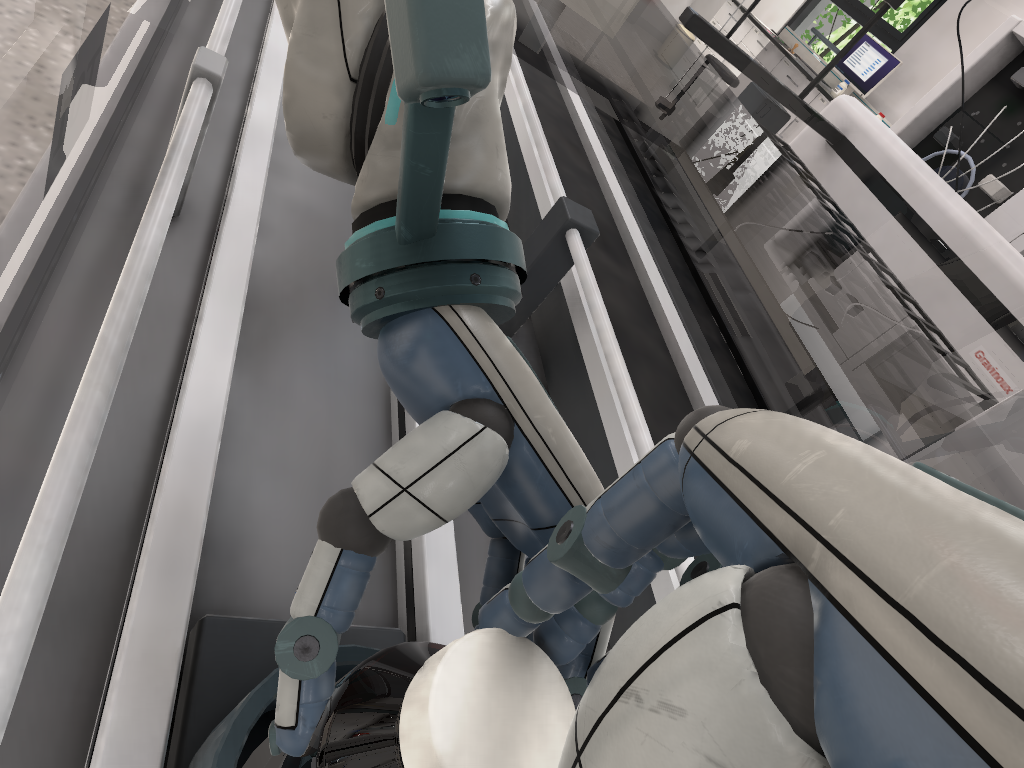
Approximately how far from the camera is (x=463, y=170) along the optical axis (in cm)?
20.2

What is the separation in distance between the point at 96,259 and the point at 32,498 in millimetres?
148

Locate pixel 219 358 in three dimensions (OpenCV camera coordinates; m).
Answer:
(-0.145, -0.013, 0.315)

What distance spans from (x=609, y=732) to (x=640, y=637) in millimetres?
12

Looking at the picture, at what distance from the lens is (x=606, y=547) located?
14.3cm

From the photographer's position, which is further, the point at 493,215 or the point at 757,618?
the point at 493,215

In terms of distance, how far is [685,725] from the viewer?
0.073 metres

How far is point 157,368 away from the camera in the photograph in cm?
32.9

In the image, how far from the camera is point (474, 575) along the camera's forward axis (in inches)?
14.22

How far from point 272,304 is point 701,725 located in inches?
15.06

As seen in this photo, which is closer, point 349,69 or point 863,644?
point 863,644

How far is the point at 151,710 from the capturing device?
0.699 ft

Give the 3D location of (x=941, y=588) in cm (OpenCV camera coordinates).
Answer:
(4.1, 2.0, 6.1)

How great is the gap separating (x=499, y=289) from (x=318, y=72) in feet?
0.285

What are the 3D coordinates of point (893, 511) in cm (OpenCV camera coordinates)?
(4.4, 1.5, 7.3)

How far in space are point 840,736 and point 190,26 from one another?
669 mm

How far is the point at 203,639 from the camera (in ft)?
0.801

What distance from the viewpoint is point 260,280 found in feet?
1.340

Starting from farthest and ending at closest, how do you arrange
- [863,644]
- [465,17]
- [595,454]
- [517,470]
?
[595,454], [517,470], [465,17], [863,644]

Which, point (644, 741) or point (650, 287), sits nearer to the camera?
point (644, 741)

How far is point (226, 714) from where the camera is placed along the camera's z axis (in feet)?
0.765

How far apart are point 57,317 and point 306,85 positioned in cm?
20.7

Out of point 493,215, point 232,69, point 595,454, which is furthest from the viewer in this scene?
point 232,69
